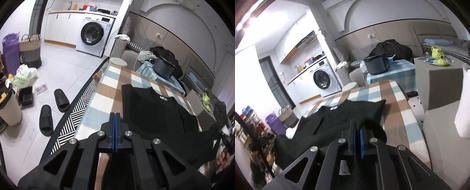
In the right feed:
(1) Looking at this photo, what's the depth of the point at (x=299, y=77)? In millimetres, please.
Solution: 2467mm
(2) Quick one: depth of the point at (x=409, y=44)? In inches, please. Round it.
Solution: 74in
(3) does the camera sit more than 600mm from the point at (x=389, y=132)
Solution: No
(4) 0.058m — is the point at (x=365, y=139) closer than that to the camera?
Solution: No
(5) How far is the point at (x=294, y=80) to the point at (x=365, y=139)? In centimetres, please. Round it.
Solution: 337cm
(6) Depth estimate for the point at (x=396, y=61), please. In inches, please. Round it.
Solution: 53in
